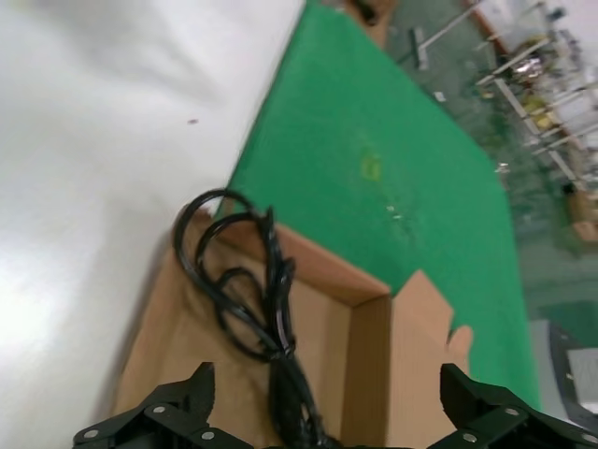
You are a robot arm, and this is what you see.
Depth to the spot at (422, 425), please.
Somewhere near 354mm.
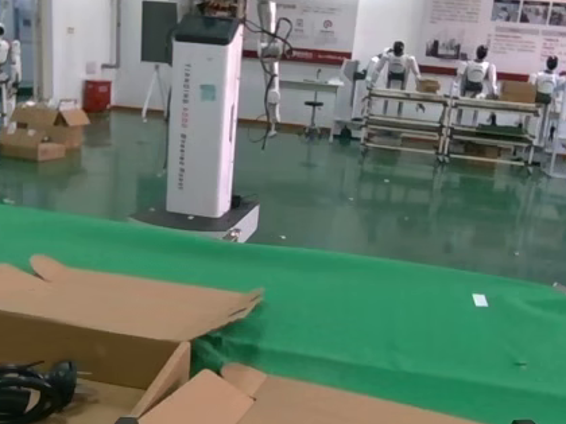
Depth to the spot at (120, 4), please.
Somewhere near 6873mm.
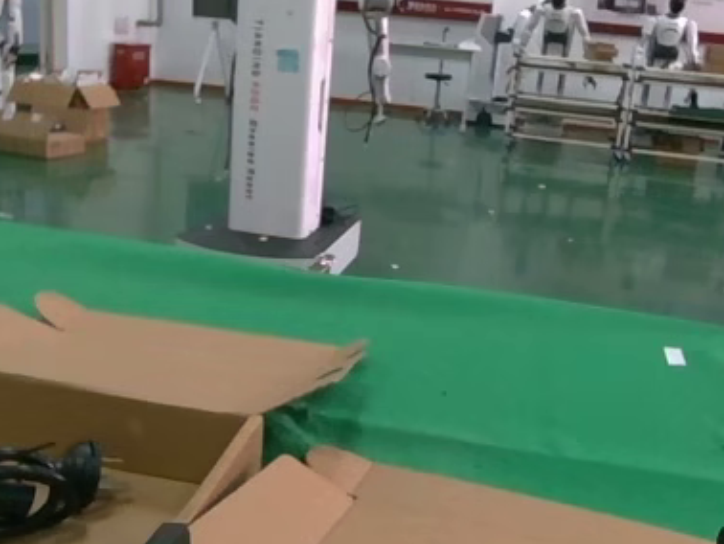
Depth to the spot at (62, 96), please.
Somewhere near 4940mm.
